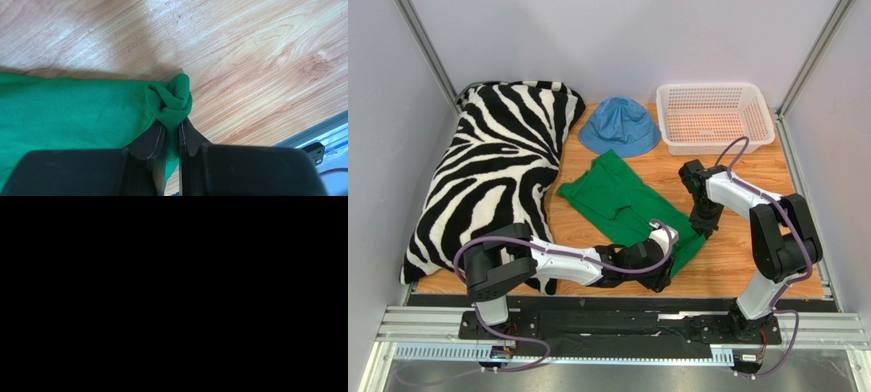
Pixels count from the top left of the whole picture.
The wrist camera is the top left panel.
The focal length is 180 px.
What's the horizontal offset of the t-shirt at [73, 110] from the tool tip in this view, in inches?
left 3.0
